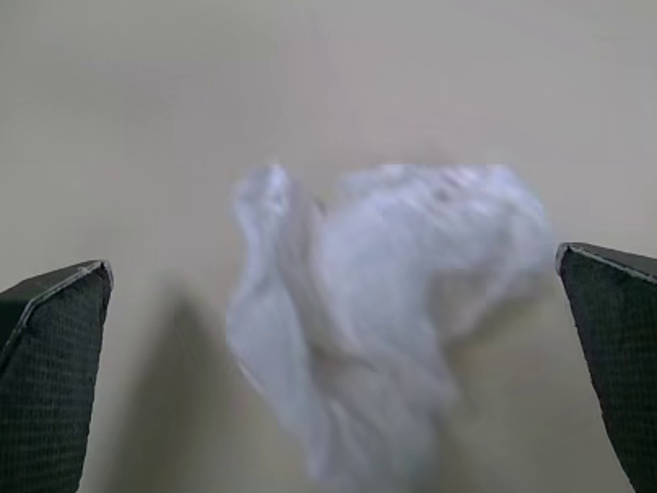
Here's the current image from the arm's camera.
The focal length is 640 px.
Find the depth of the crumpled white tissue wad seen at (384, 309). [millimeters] Around 104 mm.
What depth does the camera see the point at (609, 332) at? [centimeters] It's 8.9 cm away.
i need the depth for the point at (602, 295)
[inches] Somewhere near 3.6 in.
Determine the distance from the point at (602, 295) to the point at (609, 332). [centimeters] Best guess: 0.5 cm.
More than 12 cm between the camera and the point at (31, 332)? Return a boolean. false
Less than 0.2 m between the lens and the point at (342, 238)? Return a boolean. true
